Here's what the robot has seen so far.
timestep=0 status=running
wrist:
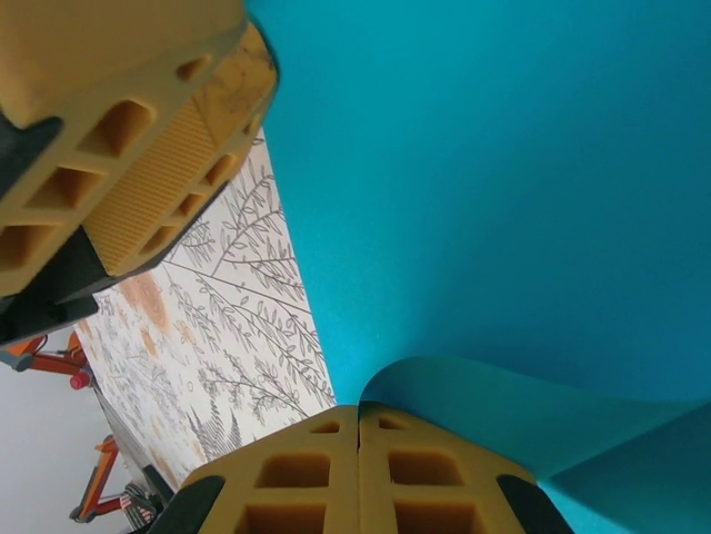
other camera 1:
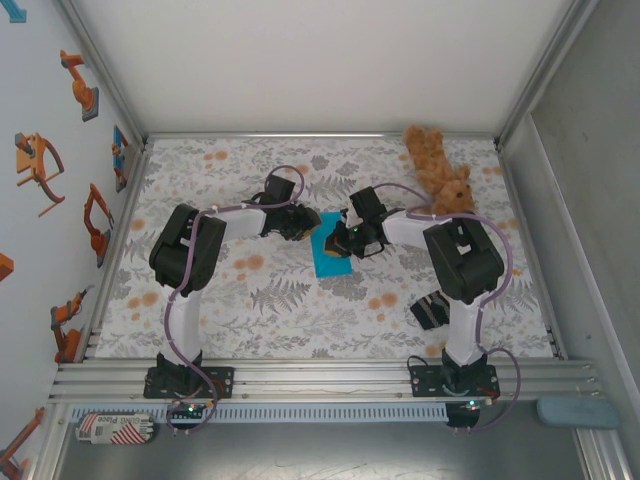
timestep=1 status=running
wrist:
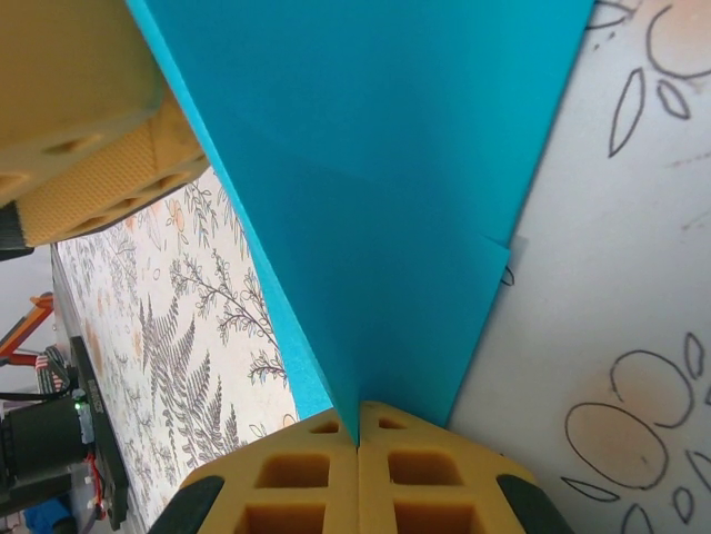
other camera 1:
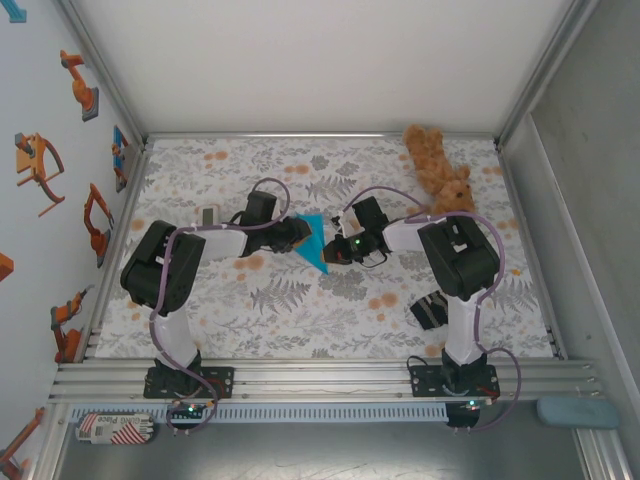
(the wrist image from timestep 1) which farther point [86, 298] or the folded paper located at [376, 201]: Point [86, 298].
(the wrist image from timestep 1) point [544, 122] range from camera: 6 centimetres.
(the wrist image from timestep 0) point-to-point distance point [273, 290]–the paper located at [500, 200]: 8 centimetres.
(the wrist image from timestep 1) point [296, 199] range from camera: 6 centimetres.
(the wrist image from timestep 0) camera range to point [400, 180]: 8 centimetres.
